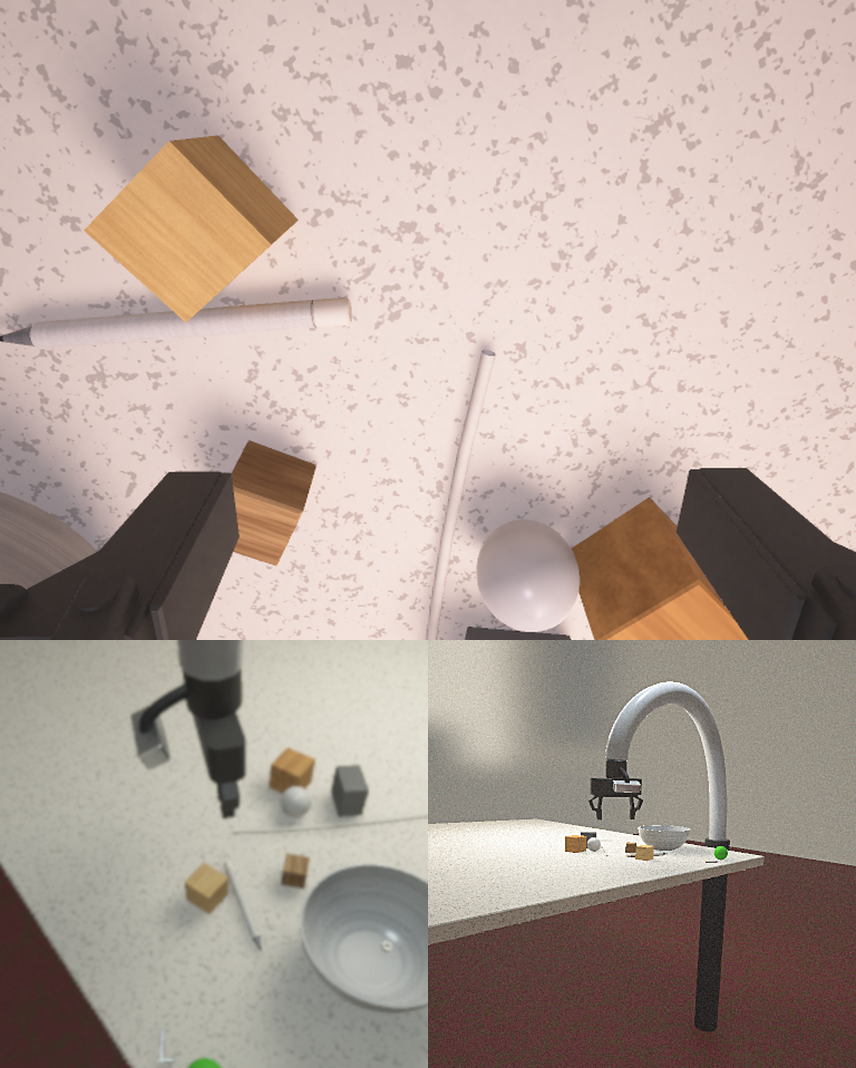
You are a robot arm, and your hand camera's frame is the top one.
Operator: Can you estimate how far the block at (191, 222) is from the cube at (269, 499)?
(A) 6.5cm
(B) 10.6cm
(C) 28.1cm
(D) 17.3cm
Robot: (B)
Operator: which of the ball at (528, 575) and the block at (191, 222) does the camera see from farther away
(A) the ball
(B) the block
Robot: (A)
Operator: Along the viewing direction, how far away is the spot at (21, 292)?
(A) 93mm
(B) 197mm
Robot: (B)
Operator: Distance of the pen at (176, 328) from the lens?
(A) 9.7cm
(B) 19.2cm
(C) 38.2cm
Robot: (B)
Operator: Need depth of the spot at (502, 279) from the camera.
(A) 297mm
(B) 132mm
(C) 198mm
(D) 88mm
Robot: (C)
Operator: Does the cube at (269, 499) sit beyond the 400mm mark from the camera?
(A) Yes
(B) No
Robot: (B)
